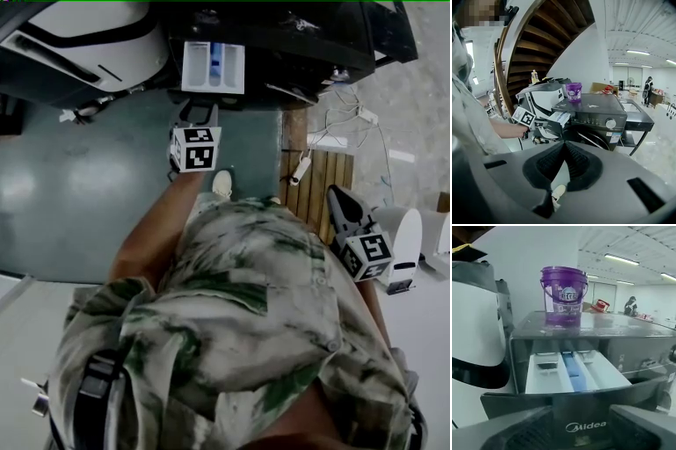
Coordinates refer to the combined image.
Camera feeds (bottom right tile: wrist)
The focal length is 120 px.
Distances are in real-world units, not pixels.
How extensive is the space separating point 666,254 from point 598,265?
8.813 feet

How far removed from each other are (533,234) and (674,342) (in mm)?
1854

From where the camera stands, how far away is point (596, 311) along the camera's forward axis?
0.883 meters

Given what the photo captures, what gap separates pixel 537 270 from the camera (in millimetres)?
1509

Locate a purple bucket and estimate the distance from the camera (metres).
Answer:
(564, 297), 0.404 metres

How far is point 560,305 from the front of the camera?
0.416m

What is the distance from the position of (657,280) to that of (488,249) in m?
6.469

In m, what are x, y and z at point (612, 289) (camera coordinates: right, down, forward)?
(2.473, -2.531, 5.931)

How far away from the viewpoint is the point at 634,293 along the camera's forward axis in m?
5.662

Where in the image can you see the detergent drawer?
[568, 373]

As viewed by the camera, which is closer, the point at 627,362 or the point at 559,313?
the point at 627,362

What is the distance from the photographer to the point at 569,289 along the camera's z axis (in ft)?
1.301

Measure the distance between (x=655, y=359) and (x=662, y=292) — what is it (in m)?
6.612

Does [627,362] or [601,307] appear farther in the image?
[601,307]

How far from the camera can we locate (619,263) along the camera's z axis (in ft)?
13.109

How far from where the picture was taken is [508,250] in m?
1.340

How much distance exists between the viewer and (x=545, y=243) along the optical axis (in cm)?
141.8

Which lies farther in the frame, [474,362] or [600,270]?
[600,270]

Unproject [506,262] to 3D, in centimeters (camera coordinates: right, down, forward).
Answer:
(-73.2, -93.5, 137.6)
